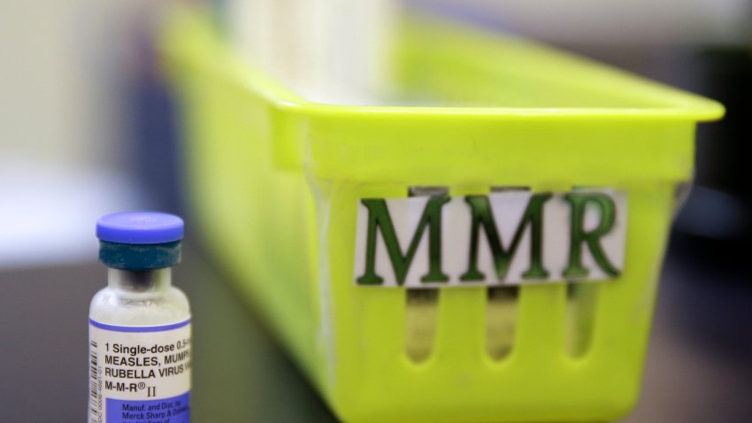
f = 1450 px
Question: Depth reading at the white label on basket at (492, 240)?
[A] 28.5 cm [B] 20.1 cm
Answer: [A] 28.5 cm

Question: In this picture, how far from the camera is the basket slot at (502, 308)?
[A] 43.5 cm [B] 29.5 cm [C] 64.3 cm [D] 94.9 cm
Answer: [B] 29.5 cm

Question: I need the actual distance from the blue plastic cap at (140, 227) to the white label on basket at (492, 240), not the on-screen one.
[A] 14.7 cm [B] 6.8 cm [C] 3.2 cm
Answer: [B] 6.8 cm

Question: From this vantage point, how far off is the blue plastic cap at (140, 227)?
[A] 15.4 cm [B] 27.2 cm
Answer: [B] 27.2 cm

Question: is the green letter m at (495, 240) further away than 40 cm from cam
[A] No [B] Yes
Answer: [A] No

